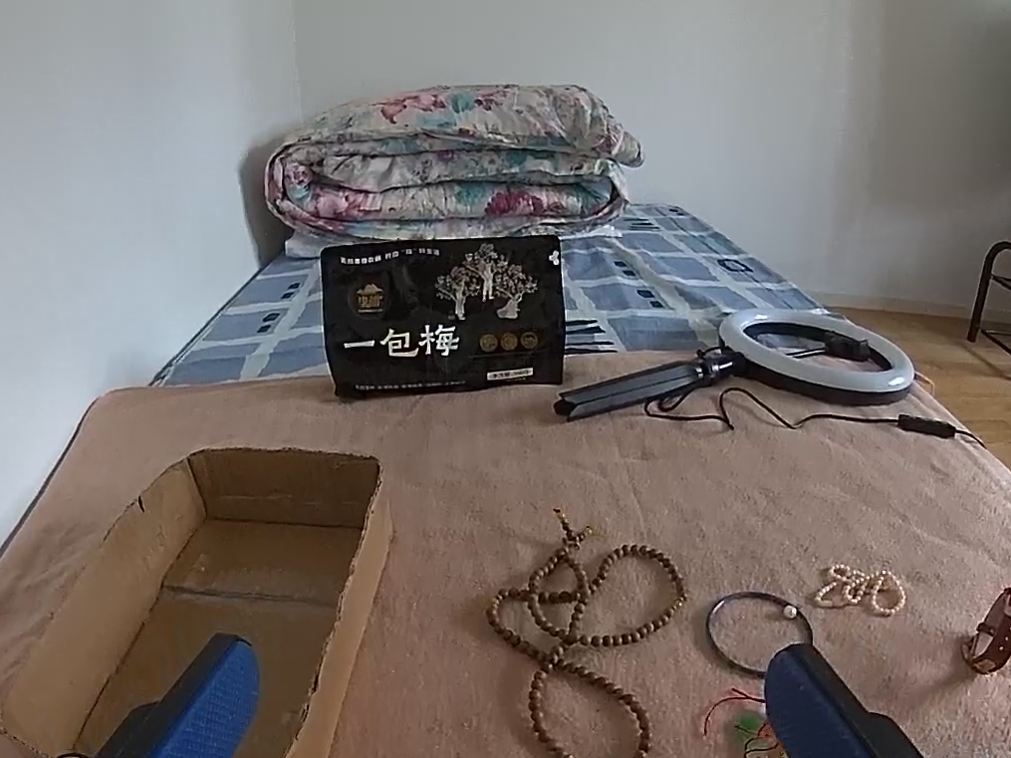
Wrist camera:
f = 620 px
Which side of the brown-strapped watch seen at <987, 651> would you tap to send it away from the middle of the picture, left or right? Answer: Left
In standard image coordinates, is the x value of the cardboard box seen at <267, 548> less than half the image width? Answer: Yes
If you push the brown-strapped watch seen at <987, 651> toward the centre of the photo, on which side of it are you, right or left? Answer: Right
